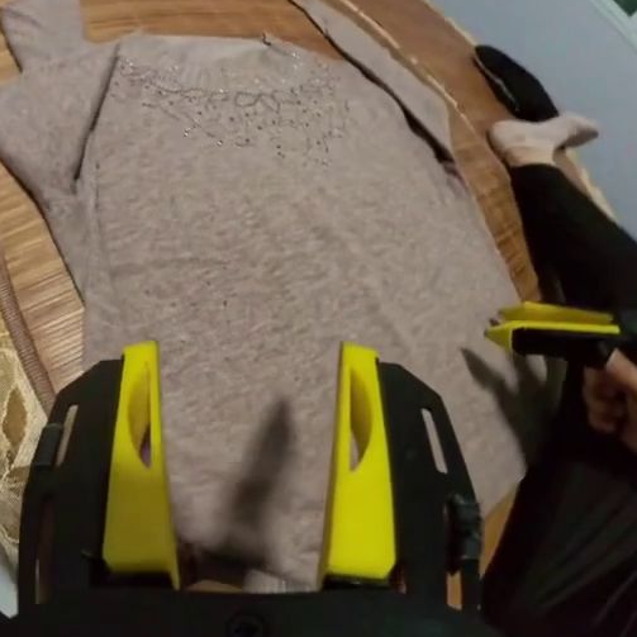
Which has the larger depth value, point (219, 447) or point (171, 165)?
Point (171, 165).

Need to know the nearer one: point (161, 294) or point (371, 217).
Point (161, 294).

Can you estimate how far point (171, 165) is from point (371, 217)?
25.1 cm.

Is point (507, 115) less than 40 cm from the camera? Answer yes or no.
No.

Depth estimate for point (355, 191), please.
45.7 cm.

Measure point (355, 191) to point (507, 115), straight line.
92.5 cm.

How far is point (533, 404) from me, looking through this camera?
52.2 cm.

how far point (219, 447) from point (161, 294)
14.2 cm.

